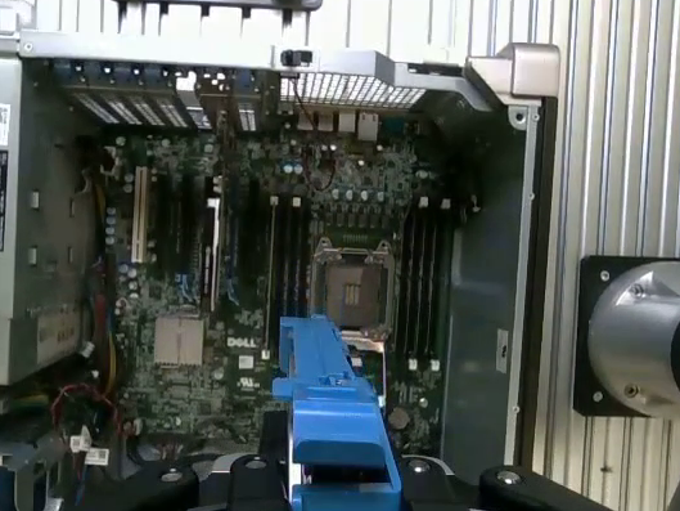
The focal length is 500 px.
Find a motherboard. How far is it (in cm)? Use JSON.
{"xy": [235, 233], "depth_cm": 46.3}
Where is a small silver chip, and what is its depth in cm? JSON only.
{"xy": [179, 334], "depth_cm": 46.2}
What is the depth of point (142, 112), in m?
0.409
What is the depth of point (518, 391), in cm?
32.8
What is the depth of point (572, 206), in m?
0.495
